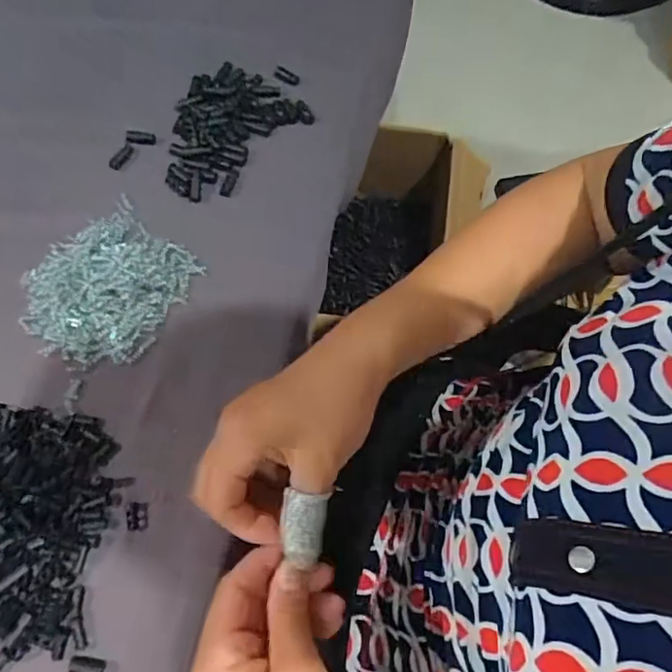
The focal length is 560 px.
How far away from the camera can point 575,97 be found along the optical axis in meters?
1.450

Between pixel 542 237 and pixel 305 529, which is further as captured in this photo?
pixel 542 237

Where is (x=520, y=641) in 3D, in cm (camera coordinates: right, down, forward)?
(7.8, 12.9, 23.7)

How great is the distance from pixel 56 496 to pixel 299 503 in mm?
164

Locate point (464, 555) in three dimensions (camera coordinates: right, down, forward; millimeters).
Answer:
(72, 123, 313)

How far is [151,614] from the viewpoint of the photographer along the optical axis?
34.5 centimetres

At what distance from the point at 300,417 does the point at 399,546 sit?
16.5cm

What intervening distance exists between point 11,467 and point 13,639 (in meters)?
0.100

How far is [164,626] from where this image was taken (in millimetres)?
345

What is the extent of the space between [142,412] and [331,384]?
0.159m

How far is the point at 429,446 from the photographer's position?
44.0cm

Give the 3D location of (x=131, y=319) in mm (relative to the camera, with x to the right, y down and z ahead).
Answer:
(-148, -12, 406)

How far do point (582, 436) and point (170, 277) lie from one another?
0.306 metres

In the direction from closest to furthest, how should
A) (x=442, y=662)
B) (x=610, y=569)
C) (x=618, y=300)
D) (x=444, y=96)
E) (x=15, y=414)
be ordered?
(x=610, y=569) → (x=618, y=300) → (x=442, y=662) → (x=15, y=414) → (x=444, y=96)

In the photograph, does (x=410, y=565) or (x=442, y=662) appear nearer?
(x=442, y=662)

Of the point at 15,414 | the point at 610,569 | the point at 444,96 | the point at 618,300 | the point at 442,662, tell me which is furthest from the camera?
the point at 444,96

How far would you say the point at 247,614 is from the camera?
28.4cm

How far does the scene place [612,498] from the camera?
0.234 m

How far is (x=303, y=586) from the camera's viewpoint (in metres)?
0.299

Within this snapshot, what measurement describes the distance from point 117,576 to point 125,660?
0.047 metres

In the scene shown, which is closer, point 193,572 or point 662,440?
point 662,440

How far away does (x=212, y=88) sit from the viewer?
509mm

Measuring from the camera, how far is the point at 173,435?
15.01 inches
